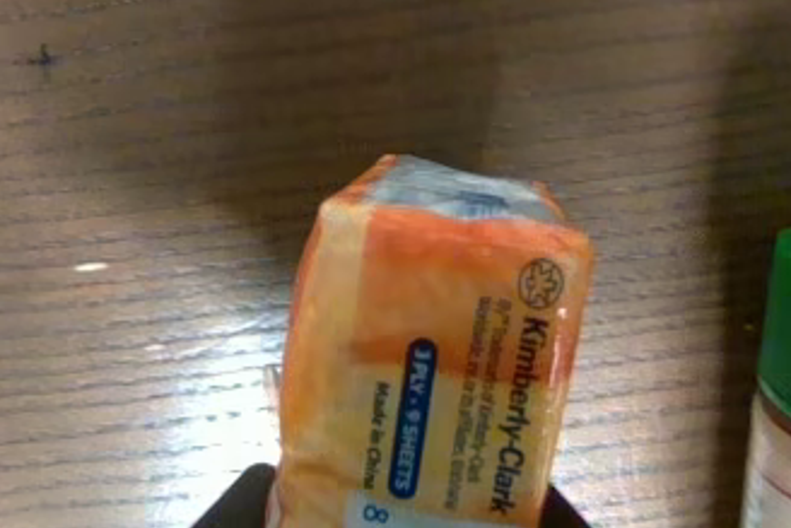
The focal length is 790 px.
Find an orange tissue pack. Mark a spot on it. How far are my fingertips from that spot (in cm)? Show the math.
Where the fingertips would meet: pixel (374, 507), depth: about 9.5 cm
Orange tissue pack: pixel (442, 280), depth: about 7.1 cm
Forward = object depth - fingertip depth = 7.1 - 9.5 = -2.4 cm
Right of the fingertips: about 0.6 cm
Down from the fingertips: about -2.9 cm
Distance = sqrt(forward^2 + right^2 + down^2) = sqrt((-2.4)^2 + 0.6^2 + (-2.9)^2) = 3.8 cm
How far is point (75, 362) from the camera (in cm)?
13.7
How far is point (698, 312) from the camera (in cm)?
13.9
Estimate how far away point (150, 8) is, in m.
0.13
